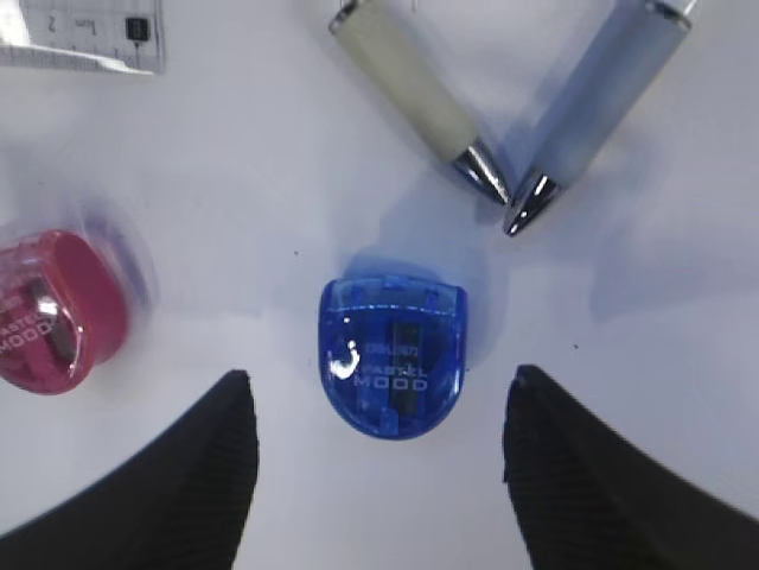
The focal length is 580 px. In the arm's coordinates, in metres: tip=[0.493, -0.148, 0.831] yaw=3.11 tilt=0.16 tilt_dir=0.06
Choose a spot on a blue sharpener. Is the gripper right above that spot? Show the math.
Blue sharpener: pixel (393, 355)
Spot straight below the gripper: (387, 334)
Gap right in the picture ≈ 0.001 m
Gap up in the picture ≈ -0.005 m
Picture right, in the arm's axes = (cos(yaw), sin(yaw)) = (cos(3.11), sin(3.11)) = (-1.000, 0.032)
Picture up, in the arm's axes = (-sin(yaw), cos(yaw)) = (-0.032, -1.000)
Move = gap right × picture right + gap up × picture up = 0.001 × (-1.000, 0.032) + (-0.005) × (-0.032, -1.000) = (-0.001, 0.005) m
New position = tip + move = (0.493, -0.148) + (-0.001, 0.005) = (0.492, -0.143) m
Length of the move = √((-0.001)² + 0.005²) = 0.005 m
Lined up (within 0.02 m)? 0.005 < 0.02, so yes
